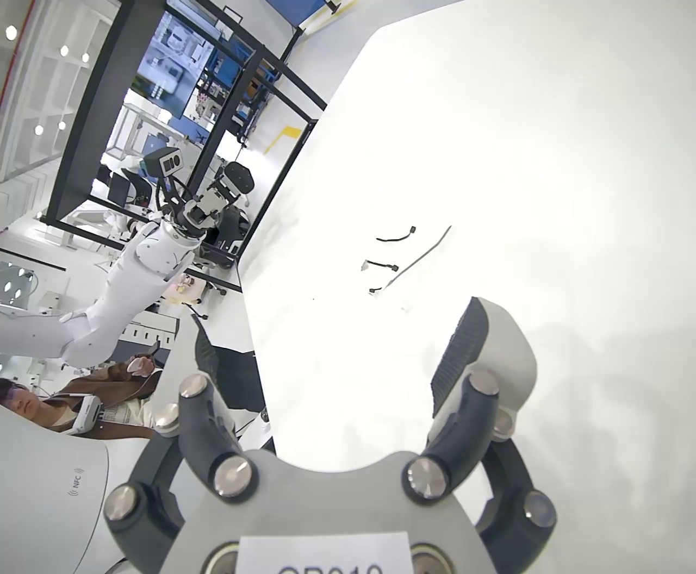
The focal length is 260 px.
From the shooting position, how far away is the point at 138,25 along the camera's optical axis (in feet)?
2.23

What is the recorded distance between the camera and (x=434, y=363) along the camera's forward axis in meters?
0.21

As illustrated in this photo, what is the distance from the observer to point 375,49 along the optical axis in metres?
0.50

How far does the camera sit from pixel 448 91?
0.978 ft

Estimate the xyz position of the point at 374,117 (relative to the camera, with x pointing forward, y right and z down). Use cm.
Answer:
(40.4, 4.9, -26.2)

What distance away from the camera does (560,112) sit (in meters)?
0.19

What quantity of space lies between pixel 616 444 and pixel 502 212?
16.2cm

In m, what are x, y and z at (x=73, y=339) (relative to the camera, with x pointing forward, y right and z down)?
(0.526, -0.577, 0.119)

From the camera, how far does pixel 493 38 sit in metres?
0.27

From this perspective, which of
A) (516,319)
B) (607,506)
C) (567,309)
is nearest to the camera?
(607,506)

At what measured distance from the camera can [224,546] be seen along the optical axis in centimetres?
4.8

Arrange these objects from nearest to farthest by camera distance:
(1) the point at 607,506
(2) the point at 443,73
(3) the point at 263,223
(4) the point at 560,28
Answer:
1. (1) the point at 607,506
2. (4) the point at 560,28
3. (2) the point at 443,73
4. (3) the point at 263,223

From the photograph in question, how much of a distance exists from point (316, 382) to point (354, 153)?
1.117 feet

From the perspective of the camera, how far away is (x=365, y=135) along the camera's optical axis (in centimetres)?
40.4

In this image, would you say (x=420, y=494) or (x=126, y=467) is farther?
(x=126, y=467)

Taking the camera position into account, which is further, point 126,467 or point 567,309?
point 126,467

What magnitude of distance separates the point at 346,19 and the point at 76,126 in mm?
3054

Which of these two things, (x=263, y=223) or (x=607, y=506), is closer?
(x=607, y=506)

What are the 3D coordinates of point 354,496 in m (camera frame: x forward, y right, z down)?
(0.055, 0.003, 0.045)

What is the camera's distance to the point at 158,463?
0.07m

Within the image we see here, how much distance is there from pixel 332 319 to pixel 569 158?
26.3 centimetres

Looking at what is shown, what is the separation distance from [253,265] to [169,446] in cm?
52.6

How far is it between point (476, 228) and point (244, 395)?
1.06 meters
